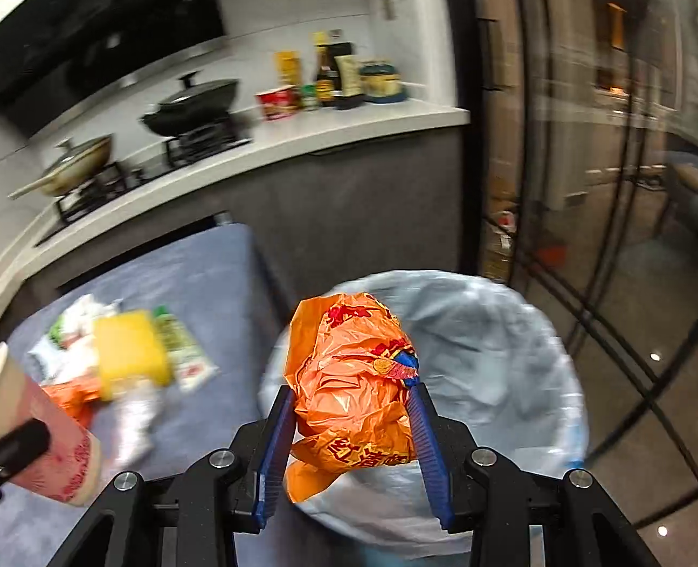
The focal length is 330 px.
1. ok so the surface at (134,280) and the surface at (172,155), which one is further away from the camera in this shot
The surface at (172,155).
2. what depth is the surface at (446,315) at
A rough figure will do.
Roughly 338 millimeters.
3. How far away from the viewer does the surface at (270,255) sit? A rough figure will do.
Roughly 867 millimeters.
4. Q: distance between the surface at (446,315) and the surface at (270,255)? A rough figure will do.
Roughly 622 millimeters.
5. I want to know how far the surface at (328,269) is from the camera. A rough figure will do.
Roughly 945 millimeters.
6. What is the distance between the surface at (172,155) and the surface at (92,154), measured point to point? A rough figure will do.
Roughly 266 millimeters.
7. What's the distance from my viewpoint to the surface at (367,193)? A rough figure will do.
Roughly 841 millimeters.
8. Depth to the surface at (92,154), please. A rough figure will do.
Roughly 719 millimeters.
